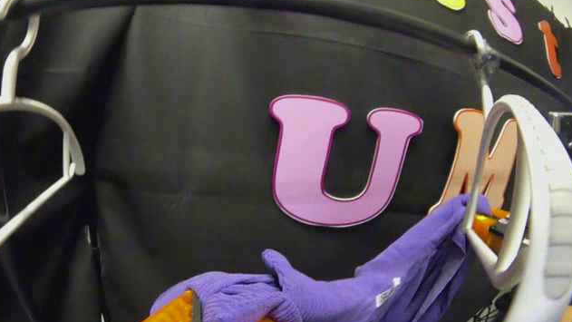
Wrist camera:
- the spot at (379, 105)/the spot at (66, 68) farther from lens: spot at (379, 105)
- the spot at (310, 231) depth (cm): 57
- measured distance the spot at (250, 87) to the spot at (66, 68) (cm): 31
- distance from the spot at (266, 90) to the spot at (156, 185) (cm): 28
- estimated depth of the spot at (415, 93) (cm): 55
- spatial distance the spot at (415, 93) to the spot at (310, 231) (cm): 38
